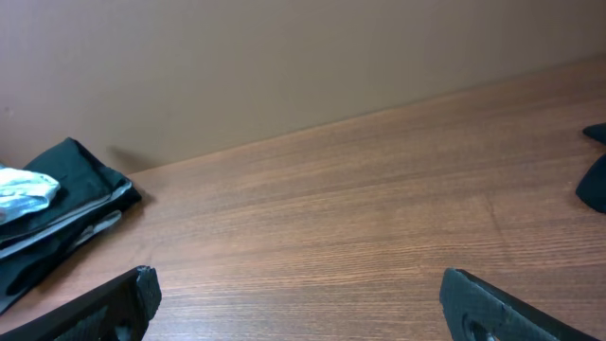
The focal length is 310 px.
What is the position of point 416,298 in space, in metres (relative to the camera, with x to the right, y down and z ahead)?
(0.099, 0.110, 0.260)

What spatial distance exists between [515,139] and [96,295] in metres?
0.455

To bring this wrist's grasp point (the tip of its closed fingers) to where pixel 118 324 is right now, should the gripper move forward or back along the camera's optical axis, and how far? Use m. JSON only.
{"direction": "back", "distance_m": 0.017}

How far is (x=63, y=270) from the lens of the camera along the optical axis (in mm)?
496

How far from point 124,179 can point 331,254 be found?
1.468ft

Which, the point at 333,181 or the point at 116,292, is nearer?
the point at 116,292

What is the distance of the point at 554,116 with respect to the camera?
399mm

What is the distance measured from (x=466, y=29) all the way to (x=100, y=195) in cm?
67.8

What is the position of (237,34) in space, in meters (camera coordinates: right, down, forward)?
(-0.112, -0.240, 0.544)

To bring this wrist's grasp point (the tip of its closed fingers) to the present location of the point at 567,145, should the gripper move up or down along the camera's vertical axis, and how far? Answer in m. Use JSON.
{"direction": "up", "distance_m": 0.063}

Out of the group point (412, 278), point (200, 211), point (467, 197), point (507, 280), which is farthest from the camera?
point (200, 211)

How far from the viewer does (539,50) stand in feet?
1.620

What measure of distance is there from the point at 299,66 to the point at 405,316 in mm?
448

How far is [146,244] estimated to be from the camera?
0.477 metres

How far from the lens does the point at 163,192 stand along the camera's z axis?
0.614 metres

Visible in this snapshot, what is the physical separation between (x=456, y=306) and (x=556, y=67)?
589 mm

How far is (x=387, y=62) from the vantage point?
1.766 ft

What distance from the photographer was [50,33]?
590 millimetres

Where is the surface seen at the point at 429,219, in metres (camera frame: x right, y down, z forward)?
(0.138, 0.053, 0.328)

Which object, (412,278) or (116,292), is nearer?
(116,292)

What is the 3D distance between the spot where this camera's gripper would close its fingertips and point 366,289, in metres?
0.213

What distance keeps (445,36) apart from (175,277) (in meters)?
0.544

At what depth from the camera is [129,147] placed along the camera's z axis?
732 mm

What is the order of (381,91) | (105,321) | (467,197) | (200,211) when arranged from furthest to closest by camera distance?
(381,91)
(200,211)
(467,197)
(105,321)

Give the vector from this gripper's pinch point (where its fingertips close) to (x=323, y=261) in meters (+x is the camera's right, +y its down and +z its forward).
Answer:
(0.025, 0.064, 0.233)

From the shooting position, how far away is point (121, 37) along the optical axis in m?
0.574

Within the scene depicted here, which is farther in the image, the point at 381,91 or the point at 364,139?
the point at 381,91
